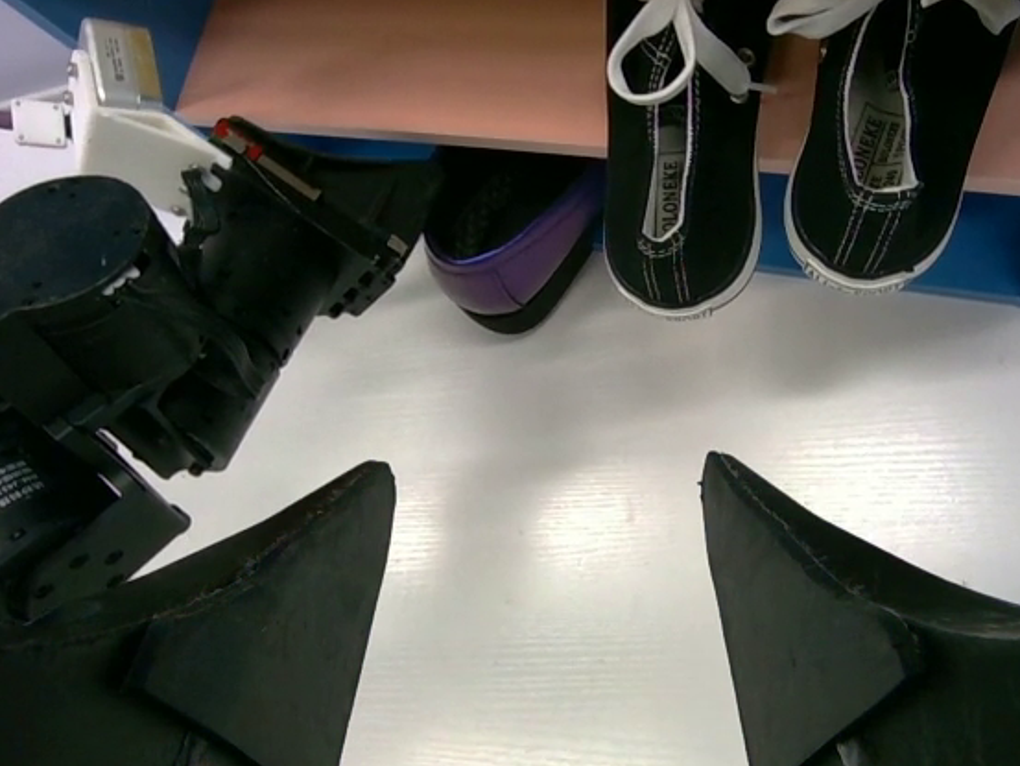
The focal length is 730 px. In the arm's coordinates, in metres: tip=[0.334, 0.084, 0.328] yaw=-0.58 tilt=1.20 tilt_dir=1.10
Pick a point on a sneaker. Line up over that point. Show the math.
Sneaker: pixel (688, 41)
Going straight down, the gripper lands at: (704, 563)
Gap right in the picture ≈ 0.031 m, ignoring height (the point only appears left of the landing spot because of the viewpoint)
Gap up in the picture ≈ 0.161 m
Picture right, in the arm's axes = (cos(yaw), sin(yaw)) = (cos(-0.58), sin(-0.58)) = (0.836, -0.548)
Picture up, in the arm's axes = (-sin(yaw), cos(yaw)) = (0.548, 0.836)
Move = gap right × picture right + gap up × picture up = 0.031 × (0.836, -0.548) + 0.161 × (0.548, 0.836) = (0.114, 0.118) m
New position = tip + move = (0.334, 0.084) + (0.114, 0.118) = (0.448, 0.202) m
Length of the move = √(0.114² + 0.118²) = 0.164 m
Lined up before the move (within 0.02 m)? 0.164 ≥ 0.02, so no
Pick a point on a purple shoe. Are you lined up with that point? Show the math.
Purple shoe: pixel (517, 216)
Going straight down, the gripper lands at: (704, 563)
Gap right in the picture ≈ -0.078 m
Gap up in the picture ≈ 0.182 m
Picture right, in the arm's axes = (cos(yaw), sin(yaw)) = (cos(-0.58), sin(-0.58)) = (0.836, -0.548)
Picture up, in the arm's axes = (-sin(yaw), cos(yaw)) = (0.548, 0.836)
Move = gap right × picture right + gap up × picture up = -0.078 × (0.836, -0.548) + 0.182 × (0.548, 0.836) = (0.035, 0.195) m
New position = tip + move = (0.334, 0.084) + (0.035, 0.195) = (0.369, 0.279) m
Length of the move = √(0.035² + 0.195²) = 0.198 m
Lined up (within 0.02 m)? 0.198 ≥ 0.02, so no
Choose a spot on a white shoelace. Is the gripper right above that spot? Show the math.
White shoelace: pixel (819, 6)
Going straight down, the gripper lands at: (704, 563)
Gap right in the picture ≈ 0.074 m
Gap up in the picture ≈ 0.161 m
Picture right, in the arm's axes = (cos(yaw), sin(yaw)) = (cos(-0.58), sin(-0.58)) = (0.836, -0.548)
Picture up, in the arm's axes = (-sin(yaw), cos(yaw)) = (0.548, 0.836)
Move = gap right × picture right + gap up × picture up = 0.074 × (0.836, -0.548) + 0.161 × (0.548, 0.836) = (0.150, 0.094) m
New position = tip + move = (0.334, 0.084) + (0.150, 0.094) = (0.484, 0.178) m
Length of the move = √(0.150² + 0.094²) = 0.177 m
Lined up (within 0.02 m)? 0.177 ≥ 0.02, so no
